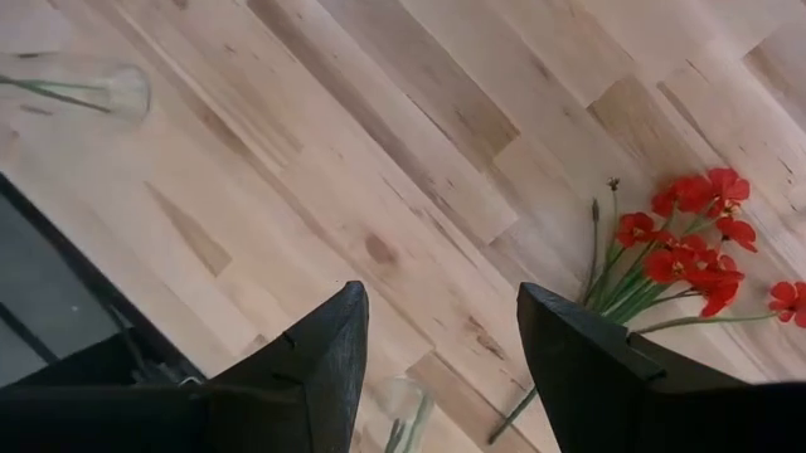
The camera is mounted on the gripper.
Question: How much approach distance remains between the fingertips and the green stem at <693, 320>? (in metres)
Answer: 0.169 metres.

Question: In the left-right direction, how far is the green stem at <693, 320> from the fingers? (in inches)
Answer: Right by 8.1 inches.

